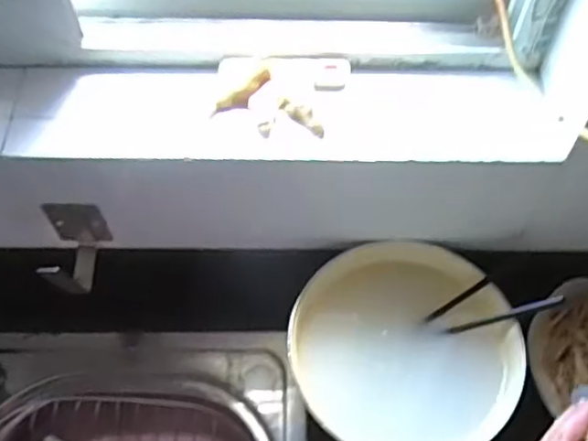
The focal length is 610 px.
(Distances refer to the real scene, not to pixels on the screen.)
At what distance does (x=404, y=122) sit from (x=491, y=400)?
0.822 feet

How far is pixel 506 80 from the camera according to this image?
520mm

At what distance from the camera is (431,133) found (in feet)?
1.66

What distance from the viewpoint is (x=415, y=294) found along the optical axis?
573mm

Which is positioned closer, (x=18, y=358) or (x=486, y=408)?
(x=486, y=408)

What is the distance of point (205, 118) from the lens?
503mm

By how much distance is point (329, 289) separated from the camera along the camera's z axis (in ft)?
1.85

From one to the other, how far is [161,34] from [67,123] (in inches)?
4.34

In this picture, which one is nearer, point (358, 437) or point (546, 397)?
point (358, 437)

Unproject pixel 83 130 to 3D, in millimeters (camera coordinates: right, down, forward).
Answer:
(-173, -74, 506)

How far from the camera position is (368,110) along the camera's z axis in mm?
514

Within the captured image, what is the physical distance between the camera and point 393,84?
52.6 centimetres

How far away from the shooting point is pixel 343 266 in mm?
572

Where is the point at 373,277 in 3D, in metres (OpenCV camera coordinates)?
(0.075, 0.054, 0.574)

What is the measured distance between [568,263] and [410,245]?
0.23 meters

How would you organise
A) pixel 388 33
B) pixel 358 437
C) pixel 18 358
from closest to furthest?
1. pixel 358 437
2. pixel 388 33
3. pixel 18 358

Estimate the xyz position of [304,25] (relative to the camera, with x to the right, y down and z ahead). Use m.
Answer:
(0.010, -0.174, 0.543)

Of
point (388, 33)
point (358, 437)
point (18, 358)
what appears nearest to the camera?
point (358, 437)

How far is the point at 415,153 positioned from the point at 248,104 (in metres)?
0.14

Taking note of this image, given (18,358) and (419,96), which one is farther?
(18,358)

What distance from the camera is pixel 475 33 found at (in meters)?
0.53

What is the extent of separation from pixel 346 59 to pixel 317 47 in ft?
0.09

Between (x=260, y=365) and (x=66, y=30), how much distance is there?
361 mm
